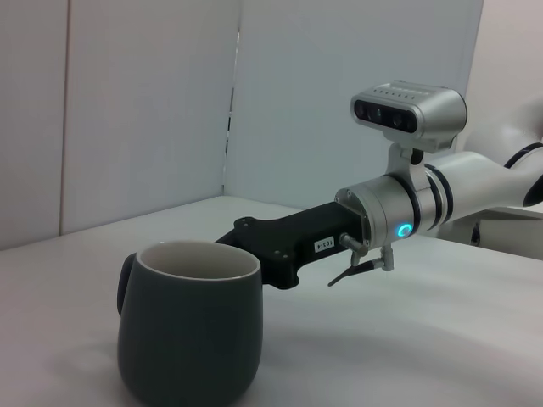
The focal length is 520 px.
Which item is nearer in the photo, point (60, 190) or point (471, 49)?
point (60, 190)

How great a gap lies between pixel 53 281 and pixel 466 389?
1.218ft

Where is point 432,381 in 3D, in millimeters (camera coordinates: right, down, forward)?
(123, 130, 385)

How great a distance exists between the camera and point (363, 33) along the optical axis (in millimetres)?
853

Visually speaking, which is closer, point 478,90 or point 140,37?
point 140,37

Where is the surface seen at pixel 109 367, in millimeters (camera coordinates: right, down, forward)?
(-108, 111, 358)

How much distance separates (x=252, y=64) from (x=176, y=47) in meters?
0.197

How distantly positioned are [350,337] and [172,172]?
46.7 centimetres

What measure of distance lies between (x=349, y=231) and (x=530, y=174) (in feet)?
0.553

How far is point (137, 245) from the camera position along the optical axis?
0.630 metres

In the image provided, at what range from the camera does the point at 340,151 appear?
898 mm

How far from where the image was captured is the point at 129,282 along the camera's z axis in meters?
0.311

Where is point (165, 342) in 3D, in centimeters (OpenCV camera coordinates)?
(-5.7, 7.8, 29.5)

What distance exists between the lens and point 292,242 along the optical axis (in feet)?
1.274

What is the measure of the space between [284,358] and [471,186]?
206 mm

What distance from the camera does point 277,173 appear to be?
3.112 feet

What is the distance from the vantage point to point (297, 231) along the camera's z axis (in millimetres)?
397

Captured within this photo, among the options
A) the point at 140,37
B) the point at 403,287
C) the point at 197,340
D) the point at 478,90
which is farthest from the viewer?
the point at 478,90

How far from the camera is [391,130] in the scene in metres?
0.393

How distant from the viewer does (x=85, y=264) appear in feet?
1.799

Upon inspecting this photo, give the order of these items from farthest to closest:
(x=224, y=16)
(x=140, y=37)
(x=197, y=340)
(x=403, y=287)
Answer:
(x=224, y=16), (x=140, y=37), (x=403, y=287), (x=197, y=340)

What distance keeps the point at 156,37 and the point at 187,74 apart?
92 millimetres

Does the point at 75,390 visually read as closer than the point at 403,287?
Yes
